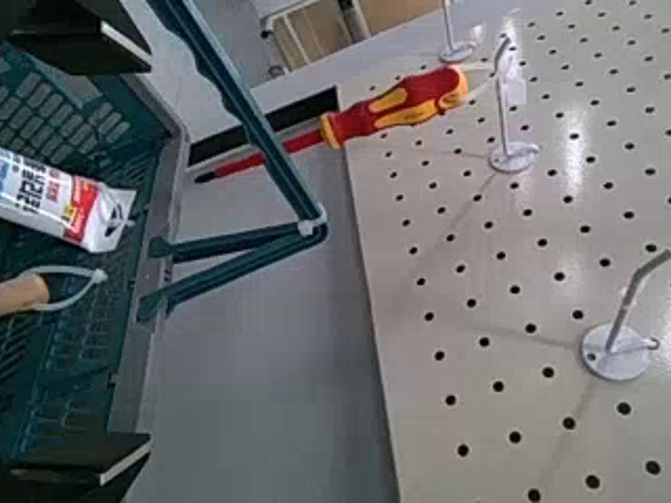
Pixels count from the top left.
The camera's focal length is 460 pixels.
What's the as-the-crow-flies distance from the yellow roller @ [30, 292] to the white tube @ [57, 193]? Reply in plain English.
The actual distance between the yellow roller @ [30, 292] and the white tube @ [57, 193] is close to 0.075 metres.
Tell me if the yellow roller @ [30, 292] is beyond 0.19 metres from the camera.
yes
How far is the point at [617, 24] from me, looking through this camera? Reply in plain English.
The point at [617, 24] has a depth from the camera of 0.389 metres.
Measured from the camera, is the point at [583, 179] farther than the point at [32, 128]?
no
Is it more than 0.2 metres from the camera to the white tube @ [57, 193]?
yes
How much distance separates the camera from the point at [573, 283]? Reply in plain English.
The distance from the camera to the point at [573, 283] comes out to 0.267 metres.
